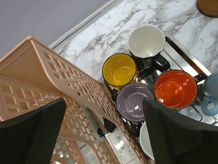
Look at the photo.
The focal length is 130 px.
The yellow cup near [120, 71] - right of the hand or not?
Yes.

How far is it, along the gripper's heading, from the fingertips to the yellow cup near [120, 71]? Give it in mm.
About 210 mm.

